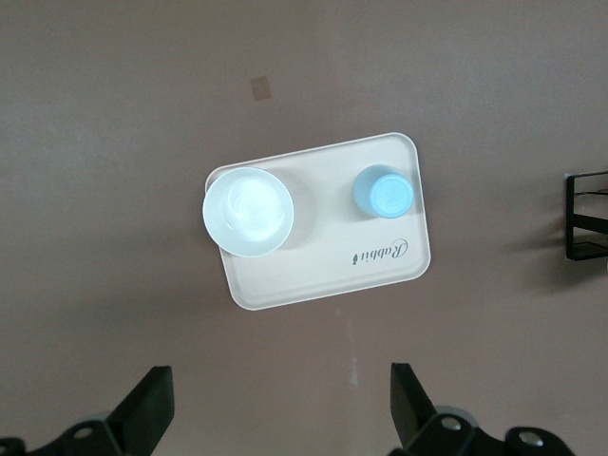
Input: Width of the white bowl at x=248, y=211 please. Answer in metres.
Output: 0.12 m
